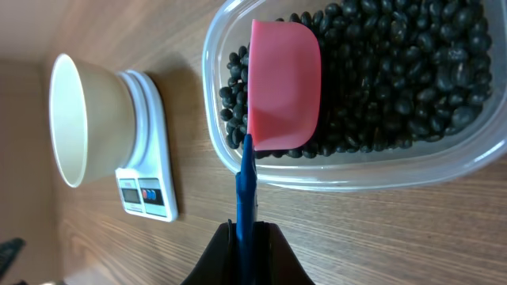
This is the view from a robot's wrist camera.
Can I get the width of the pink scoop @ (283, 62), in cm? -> It measures about 3.7 cm.
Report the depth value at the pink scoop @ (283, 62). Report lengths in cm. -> The depth is 12.8 cm.
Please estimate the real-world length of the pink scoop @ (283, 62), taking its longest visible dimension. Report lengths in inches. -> Around 2.6 in, longest side.
